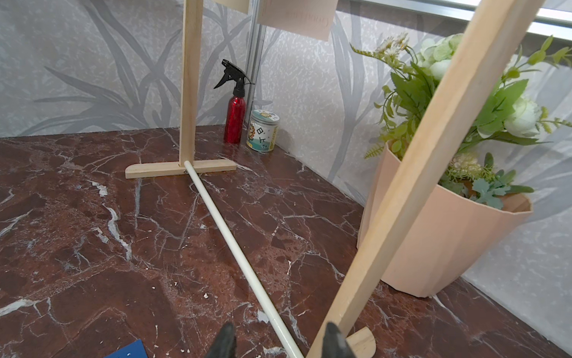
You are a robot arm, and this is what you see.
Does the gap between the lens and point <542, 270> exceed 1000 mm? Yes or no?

No

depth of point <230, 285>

342 mm

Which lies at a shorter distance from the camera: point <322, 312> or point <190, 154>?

Point <322, 312>

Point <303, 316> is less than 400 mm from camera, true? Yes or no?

Yes

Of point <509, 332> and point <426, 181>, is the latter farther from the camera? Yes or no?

No

